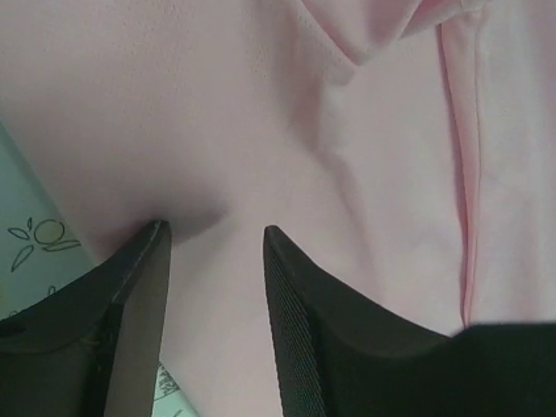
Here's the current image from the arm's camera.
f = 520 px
gap fingertips the pink cloth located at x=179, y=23 (cm): 5.9
